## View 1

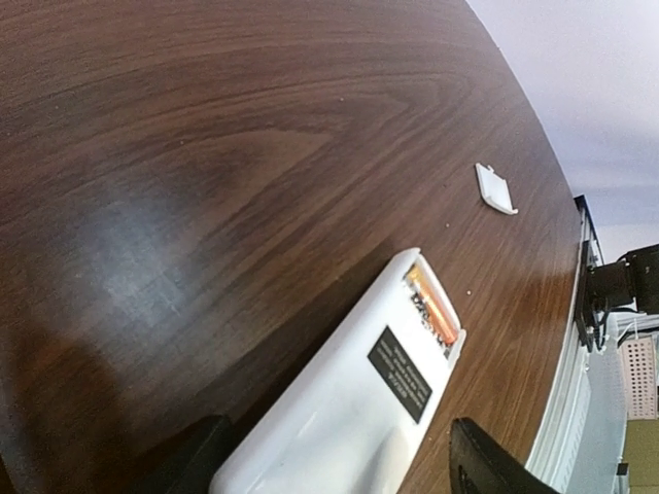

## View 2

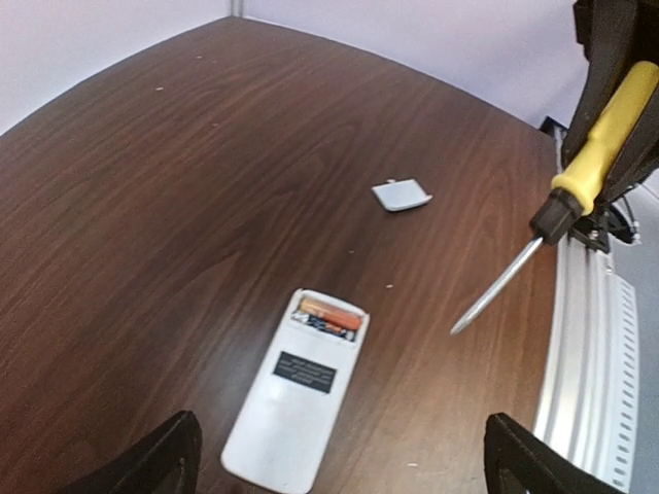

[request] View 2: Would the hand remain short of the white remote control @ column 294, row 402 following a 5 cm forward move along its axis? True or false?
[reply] True.
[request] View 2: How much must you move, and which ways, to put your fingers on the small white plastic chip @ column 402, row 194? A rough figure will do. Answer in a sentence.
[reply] For the tool tip to get to the small white plastic chip @ column 402, row 194, move it 6 cm to the right, 1 cm up and 26 cm forward.
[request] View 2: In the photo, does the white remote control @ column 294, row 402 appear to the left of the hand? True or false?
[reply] True.
